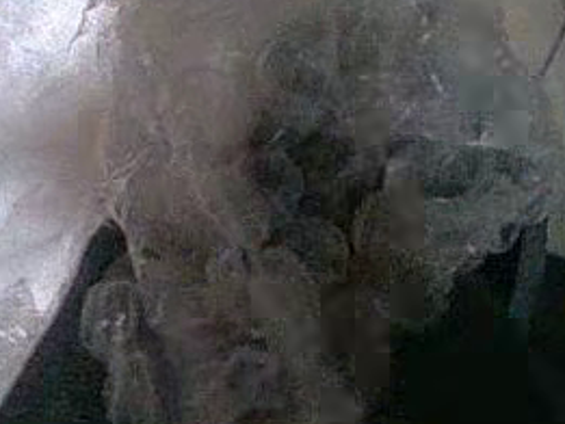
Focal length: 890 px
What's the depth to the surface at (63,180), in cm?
Roughly 13 cm.
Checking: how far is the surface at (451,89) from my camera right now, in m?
Around 0.08 m.
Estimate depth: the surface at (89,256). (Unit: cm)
Roughly 7 cm.
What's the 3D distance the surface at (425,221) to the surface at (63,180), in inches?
Approximately 3 in.
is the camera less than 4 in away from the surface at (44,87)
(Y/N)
N.
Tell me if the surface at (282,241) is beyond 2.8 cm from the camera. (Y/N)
Y.
